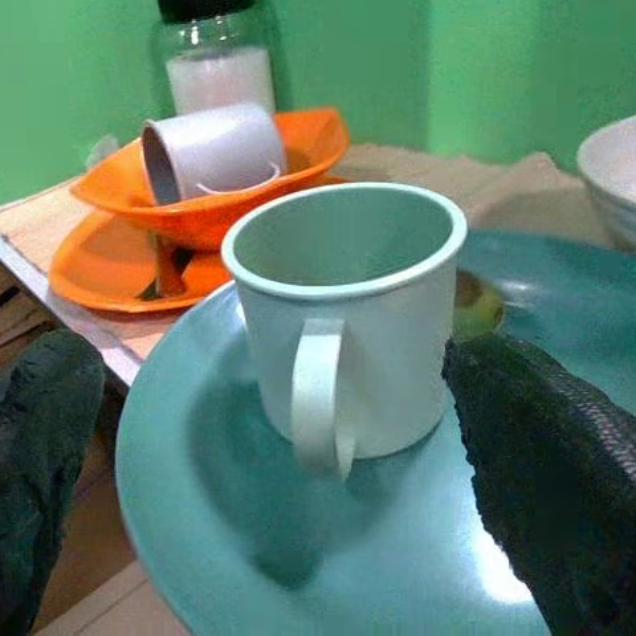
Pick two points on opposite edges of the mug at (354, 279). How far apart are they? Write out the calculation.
True size ≈ 10.4 cm
Edge pixels: (329, 185), (401, 450)
Apparent size = √((401 − 329)² + (450 − 185)²) = 275 px
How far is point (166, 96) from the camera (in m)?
0.58
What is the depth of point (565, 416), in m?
0.07
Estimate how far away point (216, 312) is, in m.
0.26
